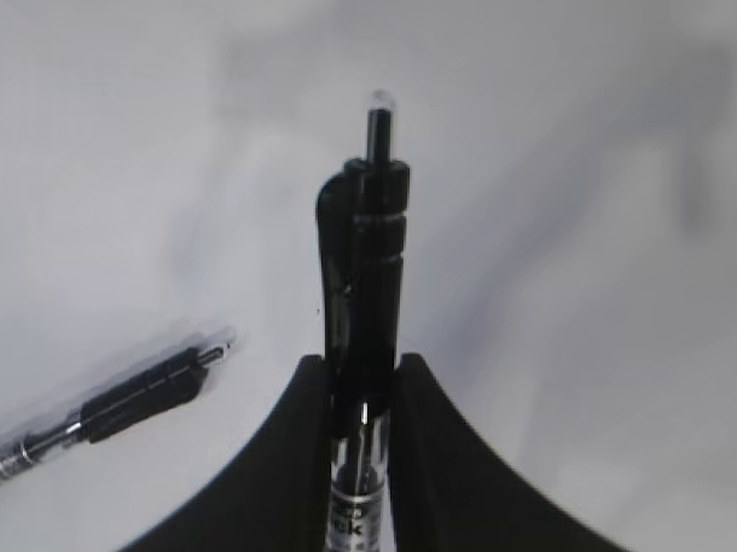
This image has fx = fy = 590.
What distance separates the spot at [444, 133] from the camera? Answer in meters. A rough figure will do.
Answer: 0.19 m
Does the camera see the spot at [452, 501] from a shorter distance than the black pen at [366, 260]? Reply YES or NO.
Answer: YES
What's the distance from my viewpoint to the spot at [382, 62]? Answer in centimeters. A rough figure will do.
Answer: 18 cm
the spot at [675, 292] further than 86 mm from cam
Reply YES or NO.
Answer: YES
